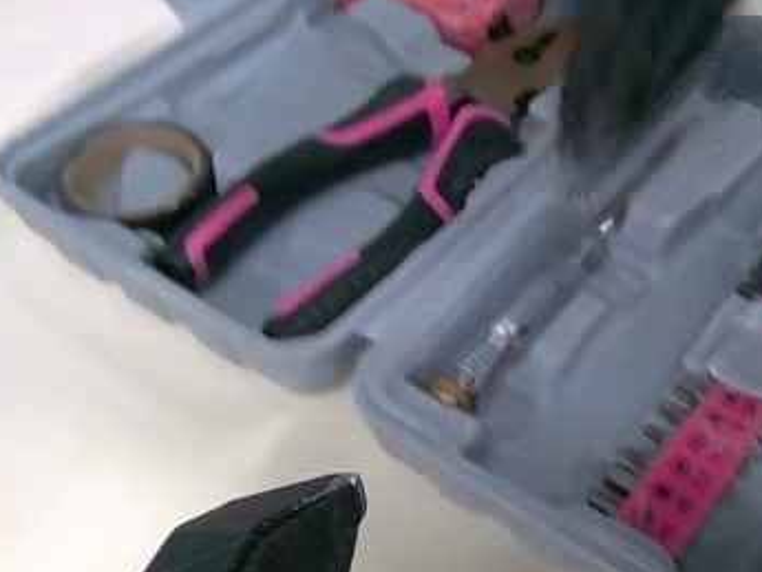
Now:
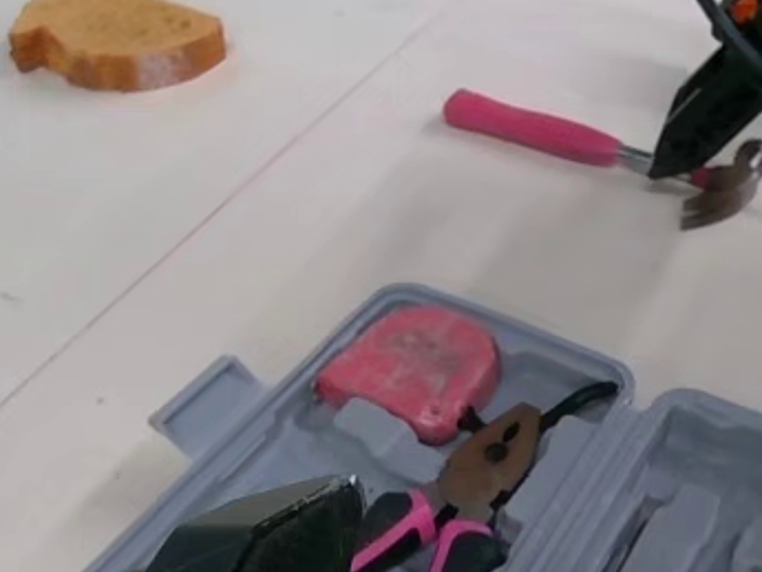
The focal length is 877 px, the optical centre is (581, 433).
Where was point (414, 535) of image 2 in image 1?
[424, 119]
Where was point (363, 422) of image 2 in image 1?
[381, 15]
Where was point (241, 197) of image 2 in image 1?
out of view
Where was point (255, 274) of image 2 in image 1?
out of view
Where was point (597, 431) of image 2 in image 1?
hidden
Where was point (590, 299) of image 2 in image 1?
out of view
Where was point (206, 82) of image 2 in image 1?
out of view
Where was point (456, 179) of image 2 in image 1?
out of view
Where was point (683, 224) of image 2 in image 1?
out of view
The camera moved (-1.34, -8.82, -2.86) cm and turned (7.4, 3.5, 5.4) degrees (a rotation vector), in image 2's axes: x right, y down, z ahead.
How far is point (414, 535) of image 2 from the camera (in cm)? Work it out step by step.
Match in image 1: (424, 119)
Lens distortion: small
Without the rotation = (424, 119) rotated by (-7.4, -3.5, -5.4) degrees = (352, 256)
Disparity in y = 256 - 535 = -279 px
Pixels from centre = 256 - 433 = -177 px
Depth = (focal length * move down - pixels from centre * move ahead) / disparity = (877 * (-8.82) - (-177) * (-2.86)) / (-279) = (-7735.14 - 506.22) / (-279) = -8241.36 / (-279) = 29.5 cm
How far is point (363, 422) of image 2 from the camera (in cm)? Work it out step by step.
Match in image 1: (381, 15)
Lens distortion: small
Without the rotation = (381, 15) rotated by (-7.4, -3.5, -5.4) degrees = (303, 163)
Disparity in y = 163 - 422 = -259 px
Pixels from centre = 163 - 433 = -270 px
Depth = (focal length * move down - pixels from centre * move ahead) / disparity = (877 * (-8.82) - (-270) * (-2.86)) / (-259) = (-7735.14 - 772.2) / (-259) = -8507.34 / (-259) = 32.8 cm
